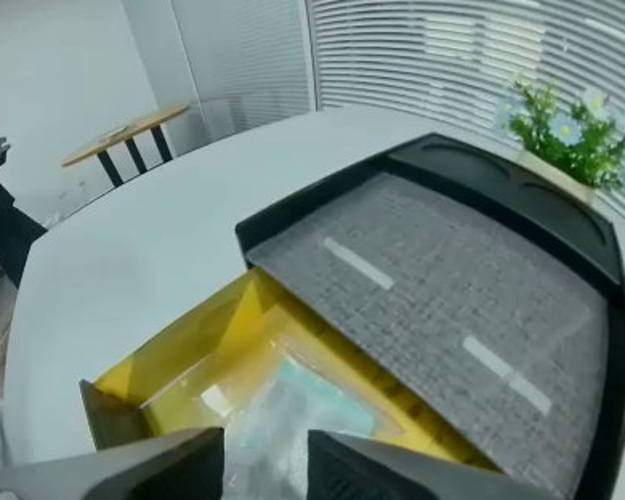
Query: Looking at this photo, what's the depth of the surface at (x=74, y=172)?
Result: I'd say 1.914 m.
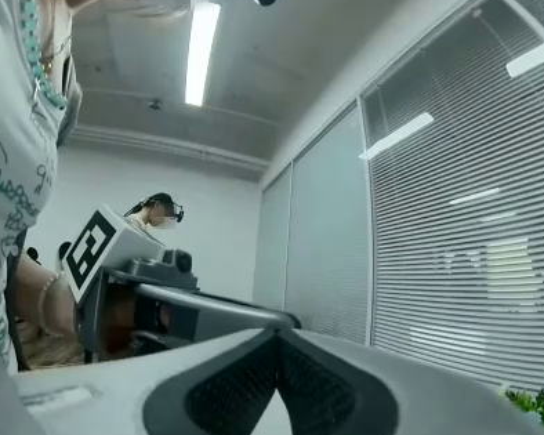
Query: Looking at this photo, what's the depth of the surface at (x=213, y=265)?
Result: I'd say 3.019 m.
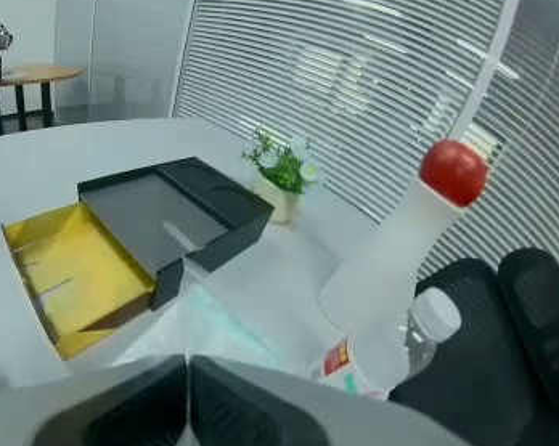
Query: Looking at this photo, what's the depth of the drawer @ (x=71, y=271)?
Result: I'd say 0.227 m.
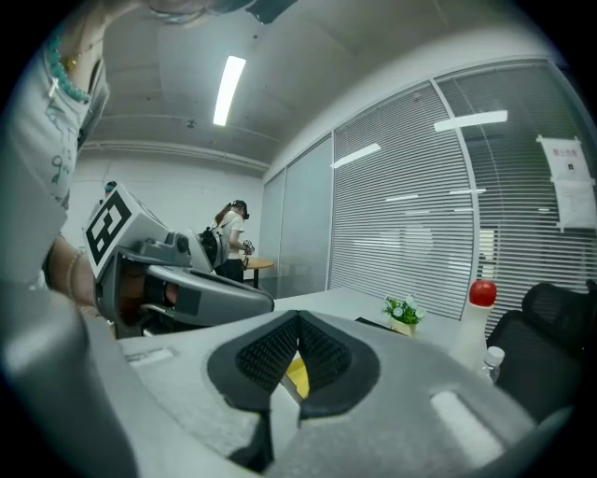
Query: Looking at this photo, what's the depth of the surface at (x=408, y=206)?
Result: I'd say 0.782 m.
